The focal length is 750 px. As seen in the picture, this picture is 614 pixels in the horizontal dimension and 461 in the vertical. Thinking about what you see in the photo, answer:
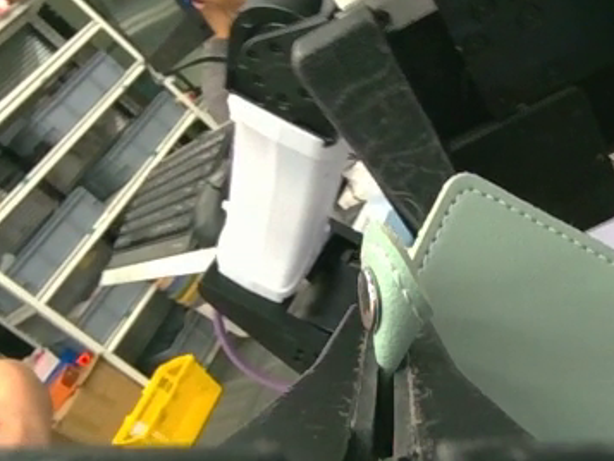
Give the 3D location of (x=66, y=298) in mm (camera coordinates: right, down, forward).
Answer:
(-1172, 336, 3850)

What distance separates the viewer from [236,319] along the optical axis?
49.5 cm

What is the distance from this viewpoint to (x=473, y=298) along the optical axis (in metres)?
0.147

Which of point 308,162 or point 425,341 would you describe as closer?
point 425,341

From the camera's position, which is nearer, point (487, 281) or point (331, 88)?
point (487, 281)

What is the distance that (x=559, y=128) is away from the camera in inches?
7.59

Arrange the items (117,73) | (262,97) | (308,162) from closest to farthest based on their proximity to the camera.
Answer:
(262,97)
(308,162)
(117,73)

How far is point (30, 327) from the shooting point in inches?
151.86

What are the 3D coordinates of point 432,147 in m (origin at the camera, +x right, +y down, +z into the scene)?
(0.030, -0.020, 0.175)

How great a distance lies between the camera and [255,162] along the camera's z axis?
382 millimetres

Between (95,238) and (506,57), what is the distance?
3.929m

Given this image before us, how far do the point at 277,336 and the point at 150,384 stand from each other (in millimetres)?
3342

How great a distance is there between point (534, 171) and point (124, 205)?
158.66 inches

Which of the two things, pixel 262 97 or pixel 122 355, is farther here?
pixel 122 355

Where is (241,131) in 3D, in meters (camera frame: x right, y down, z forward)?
(-0.030, -0.048, 0.367)

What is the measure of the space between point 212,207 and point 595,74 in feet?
1.699

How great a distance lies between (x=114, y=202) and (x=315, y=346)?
376.1 centimetres

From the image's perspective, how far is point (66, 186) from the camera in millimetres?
4058

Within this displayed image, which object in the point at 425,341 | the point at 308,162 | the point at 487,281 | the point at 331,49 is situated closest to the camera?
the point at 425,341

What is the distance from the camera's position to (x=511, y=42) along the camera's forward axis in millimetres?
182

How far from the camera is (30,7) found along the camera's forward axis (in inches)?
160.43

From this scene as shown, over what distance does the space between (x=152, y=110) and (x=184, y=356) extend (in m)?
1.508

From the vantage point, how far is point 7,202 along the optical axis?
3.771 m
